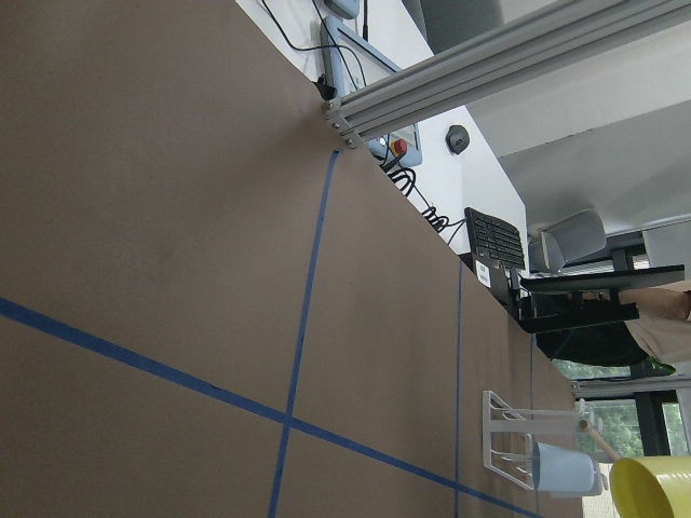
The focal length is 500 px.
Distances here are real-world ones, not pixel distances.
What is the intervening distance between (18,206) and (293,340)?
276mm

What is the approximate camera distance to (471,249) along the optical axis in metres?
1.307

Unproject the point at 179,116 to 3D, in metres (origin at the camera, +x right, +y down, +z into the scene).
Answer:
(-0.149, -0.131, 0.451)

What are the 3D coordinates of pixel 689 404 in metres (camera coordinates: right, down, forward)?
(1.619, 0.671, 2.353)

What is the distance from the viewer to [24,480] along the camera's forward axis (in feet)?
0.973

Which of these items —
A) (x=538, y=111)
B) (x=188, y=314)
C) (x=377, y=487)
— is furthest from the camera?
(x=538, y=111)

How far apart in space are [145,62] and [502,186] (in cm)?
143.4

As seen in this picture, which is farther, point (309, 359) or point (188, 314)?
point (309, 359)

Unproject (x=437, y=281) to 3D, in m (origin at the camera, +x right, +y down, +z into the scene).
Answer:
(0.155, 0.032, 0.846)

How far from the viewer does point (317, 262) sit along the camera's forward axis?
57.9cm

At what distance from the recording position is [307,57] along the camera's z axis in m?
0.832

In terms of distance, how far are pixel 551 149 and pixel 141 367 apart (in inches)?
94.60

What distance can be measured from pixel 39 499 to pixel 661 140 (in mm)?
2640

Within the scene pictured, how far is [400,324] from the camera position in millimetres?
709

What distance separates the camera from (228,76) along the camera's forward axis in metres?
0.516

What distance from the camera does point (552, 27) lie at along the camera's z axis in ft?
1.656

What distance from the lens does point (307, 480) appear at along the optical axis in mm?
494

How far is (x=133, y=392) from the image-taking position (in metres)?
0.365

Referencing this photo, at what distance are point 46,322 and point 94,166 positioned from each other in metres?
0.121

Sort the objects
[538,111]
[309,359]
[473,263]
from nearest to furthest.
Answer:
1. [309,359]
2. [473,263]
3. [538,111]

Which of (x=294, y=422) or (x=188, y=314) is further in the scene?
(x=294, y=422)

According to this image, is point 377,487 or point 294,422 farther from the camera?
point 377,487

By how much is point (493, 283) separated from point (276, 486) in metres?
0.861
